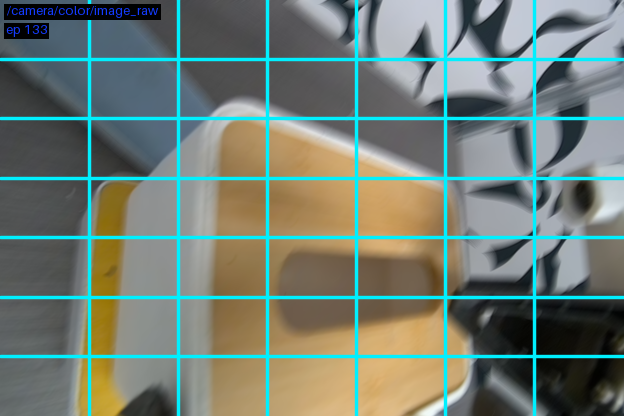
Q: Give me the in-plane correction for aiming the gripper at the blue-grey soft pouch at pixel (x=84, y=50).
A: left: 6.5 inches / up: 3.6 inches
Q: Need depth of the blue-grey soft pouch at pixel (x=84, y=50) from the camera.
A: 9.0 inches
